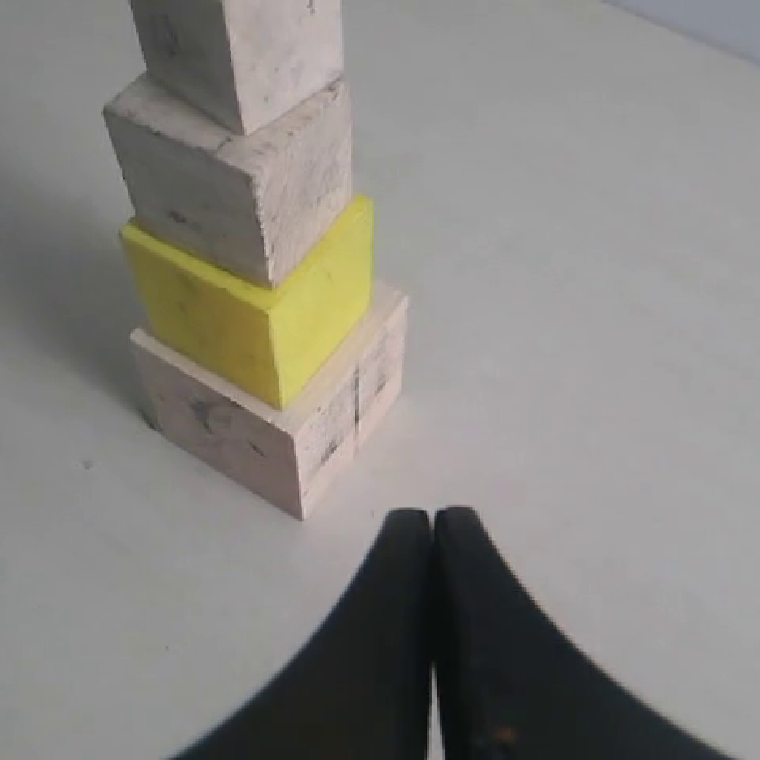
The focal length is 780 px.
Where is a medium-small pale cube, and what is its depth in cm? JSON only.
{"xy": [250, 201], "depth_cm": 21.1}
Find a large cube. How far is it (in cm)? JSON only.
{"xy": [285, 455], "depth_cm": 29.7}
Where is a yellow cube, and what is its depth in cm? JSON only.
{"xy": [257, 336], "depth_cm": 25.3}
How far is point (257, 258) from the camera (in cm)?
23.1
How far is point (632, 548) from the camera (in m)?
0.347
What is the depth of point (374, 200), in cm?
47.0
